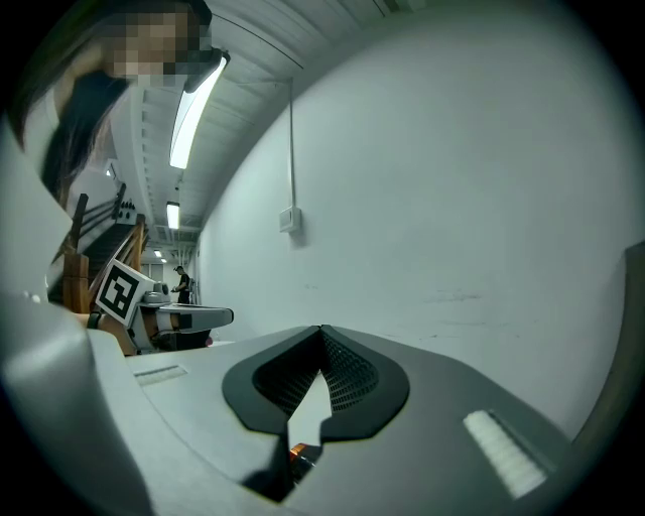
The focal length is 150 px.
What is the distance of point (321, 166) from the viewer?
51.4cm

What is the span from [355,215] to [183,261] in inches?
210.29

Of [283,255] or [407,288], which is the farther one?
[283,255]

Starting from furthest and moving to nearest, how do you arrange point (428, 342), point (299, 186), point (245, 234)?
point (245, 234)
point (299, 186)
point (428, 342)

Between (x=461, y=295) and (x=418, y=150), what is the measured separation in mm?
356

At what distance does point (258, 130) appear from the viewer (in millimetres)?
986

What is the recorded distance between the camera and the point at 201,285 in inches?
92.97

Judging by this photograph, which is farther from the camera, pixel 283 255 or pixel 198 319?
pixel 283 255

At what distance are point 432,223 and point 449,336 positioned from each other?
0.253 m

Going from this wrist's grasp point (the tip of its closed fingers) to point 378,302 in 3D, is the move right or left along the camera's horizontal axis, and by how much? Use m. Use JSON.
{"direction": "right", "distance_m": 0.146}

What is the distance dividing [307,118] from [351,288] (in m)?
0.783

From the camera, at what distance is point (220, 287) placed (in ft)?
4.435

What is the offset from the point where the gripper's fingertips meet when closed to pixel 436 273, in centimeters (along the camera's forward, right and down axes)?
(17.9, 25.1, -1.0)

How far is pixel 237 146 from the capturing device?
1307mm

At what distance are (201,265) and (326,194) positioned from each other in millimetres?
3005

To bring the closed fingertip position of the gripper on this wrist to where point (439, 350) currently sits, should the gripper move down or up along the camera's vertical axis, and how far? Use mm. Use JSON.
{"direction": "down", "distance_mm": 165}

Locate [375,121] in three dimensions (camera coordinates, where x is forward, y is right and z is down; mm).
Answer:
(375, 160, -416)

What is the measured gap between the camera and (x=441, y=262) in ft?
0.914

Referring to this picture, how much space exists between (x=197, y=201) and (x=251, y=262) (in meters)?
2.339

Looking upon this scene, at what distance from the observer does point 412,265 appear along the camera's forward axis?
0.321 metres

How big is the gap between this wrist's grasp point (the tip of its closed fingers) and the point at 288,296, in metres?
0.534

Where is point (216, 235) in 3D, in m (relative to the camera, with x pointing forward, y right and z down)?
(1.540, -1.254, -0.215)

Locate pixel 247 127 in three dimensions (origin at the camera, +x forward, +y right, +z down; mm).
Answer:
(1115, -738, -1213)

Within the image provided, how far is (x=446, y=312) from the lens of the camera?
26.3 cm

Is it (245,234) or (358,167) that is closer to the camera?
(358,167)

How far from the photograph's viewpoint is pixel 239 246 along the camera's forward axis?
3.270 feet

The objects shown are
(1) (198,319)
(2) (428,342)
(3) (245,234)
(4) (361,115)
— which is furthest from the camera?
(3) (245,234)
